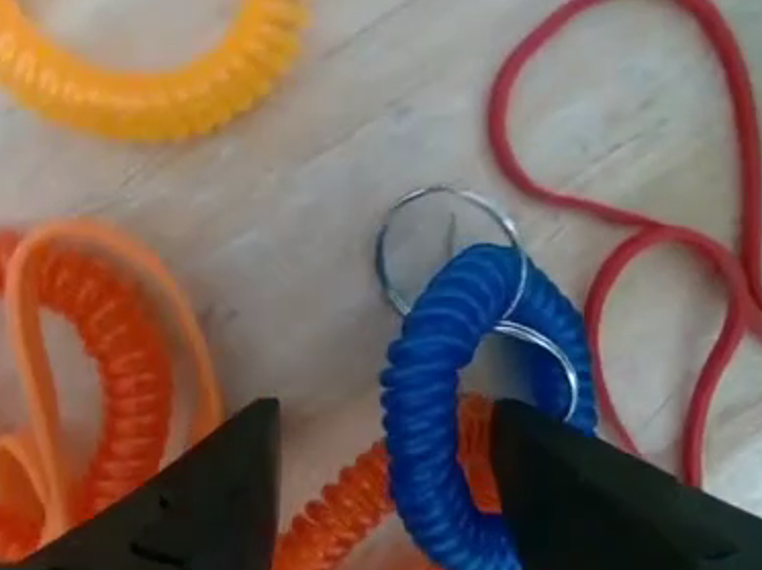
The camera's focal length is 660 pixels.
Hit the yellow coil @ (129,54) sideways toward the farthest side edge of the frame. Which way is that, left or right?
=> right
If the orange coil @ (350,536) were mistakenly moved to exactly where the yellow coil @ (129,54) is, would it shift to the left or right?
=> left
